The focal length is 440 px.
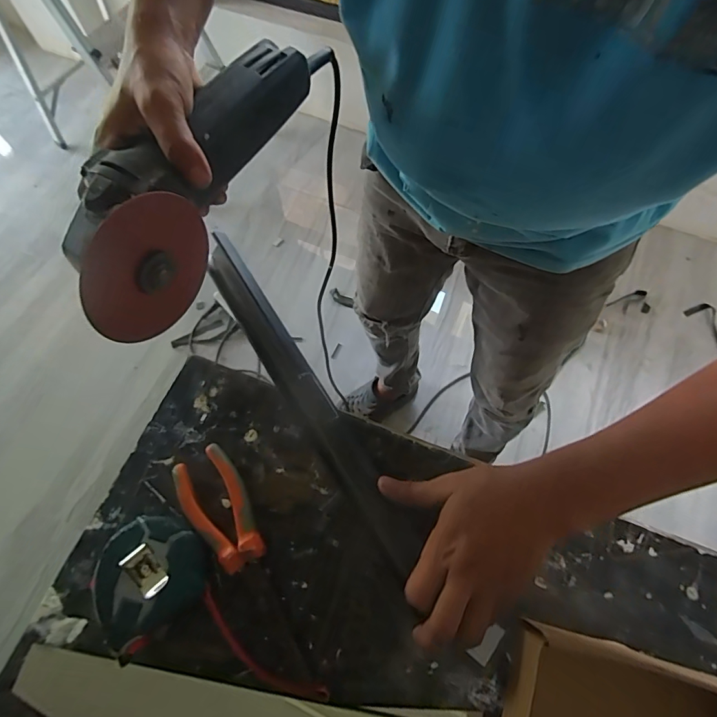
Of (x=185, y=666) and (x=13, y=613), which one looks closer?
(x=185, y=666)

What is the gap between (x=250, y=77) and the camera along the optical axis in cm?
35.2

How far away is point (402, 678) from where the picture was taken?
0.35 meters

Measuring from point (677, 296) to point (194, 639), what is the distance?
62.64 inches

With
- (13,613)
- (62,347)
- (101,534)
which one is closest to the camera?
(101,534)

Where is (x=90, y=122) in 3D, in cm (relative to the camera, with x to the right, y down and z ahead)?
(-107.7, -95.0, 176.9)

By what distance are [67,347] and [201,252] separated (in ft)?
4.13

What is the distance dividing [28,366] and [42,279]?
322 mm

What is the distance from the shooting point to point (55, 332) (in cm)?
135.0

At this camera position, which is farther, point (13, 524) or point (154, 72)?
point (13, 524)

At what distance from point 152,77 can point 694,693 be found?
574 millimetres

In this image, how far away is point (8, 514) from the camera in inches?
44.65

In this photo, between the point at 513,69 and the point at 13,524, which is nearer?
the point at 513,69

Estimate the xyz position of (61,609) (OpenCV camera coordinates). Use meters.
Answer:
(-0.248, 0.209, 0.367)

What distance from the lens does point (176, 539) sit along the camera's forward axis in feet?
1.16

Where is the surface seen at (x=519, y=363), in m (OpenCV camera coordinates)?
(0.233, 0.007, 0.637)

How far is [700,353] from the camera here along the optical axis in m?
1.28

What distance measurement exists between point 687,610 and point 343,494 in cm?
29.9

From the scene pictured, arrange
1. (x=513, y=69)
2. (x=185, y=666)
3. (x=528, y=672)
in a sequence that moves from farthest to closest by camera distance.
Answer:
(x=185, y=666) > (x=528, y=672) > (x=513, y=69)

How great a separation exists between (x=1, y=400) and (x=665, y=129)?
1.60 m

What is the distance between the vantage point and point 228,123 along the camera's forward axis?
340 mm

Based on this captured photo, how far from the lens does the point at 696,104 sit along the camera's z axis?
0.670ft

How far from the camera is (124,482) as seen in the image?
403 millimetres
